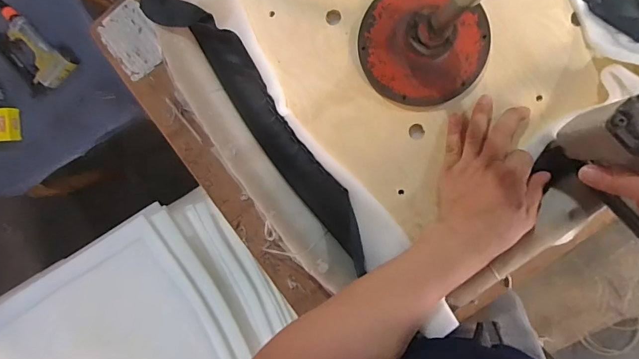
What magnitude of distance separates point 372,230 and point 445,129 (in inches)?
5.79

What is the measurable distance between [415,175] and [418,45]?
0.152 metres

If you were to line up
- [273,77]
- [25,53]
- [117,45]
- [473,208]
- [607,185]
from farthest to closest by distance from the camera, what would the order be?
1. [25,53]
2. [117,45]
3. [273,77]
4. [473,208]
5. [607,185]

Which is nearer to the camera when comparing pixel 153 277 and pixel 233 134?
pixel 233 134

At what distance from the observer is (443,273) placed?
410 mm

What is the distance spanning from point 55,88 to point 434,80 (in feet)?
2.862

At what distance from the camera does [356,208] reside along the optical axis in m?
0.474

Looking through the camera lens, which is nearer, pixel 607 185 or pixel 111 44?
pixel 607 185

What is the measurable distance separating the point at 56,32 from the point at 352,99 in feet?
2.621

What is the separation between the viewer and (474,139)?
444 mm

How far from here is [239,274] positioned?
3.973ft

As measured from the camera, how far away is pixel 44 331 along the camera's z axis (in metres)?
0.884

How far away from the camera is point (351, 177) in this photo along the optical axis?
0.471 metres

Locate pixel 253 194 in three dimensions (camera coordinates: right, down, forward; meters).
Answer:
(-0.079, 0.017, 0.466)

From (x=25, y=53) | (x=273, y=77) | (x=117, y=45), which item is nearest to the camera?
(x=273, y=77)

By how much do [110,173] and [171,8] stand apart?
1.224 metres

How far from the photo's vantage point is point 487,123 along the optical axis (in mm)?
450

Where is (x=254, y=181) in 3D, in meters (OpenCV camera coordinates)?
(-0.077, 0.003, 0.462)

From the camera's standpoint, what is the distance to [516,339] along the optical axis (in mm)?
543

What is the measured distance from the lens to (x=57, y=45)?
85.4cm

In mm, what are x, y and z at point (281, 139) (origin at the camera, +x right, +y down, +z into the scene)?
(-47, -50, 477)

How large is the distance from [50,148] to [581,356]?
6.266 feet
